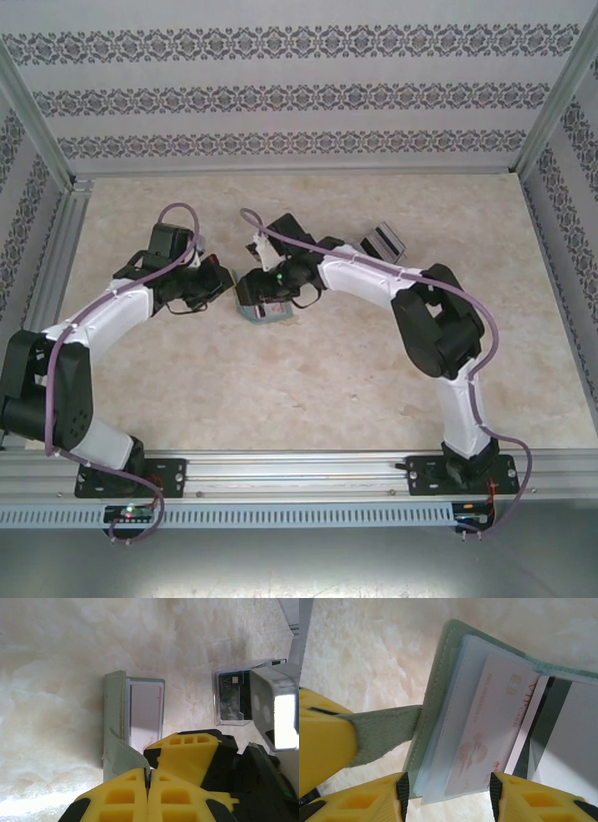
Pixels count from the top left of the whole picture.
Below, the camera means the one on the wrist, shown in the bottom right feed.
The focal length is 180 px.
fingertip approach offset of the dark card near (542, 719) (cm):
3.4
the dark card near (542, 719) horizontal side vs hand:
right
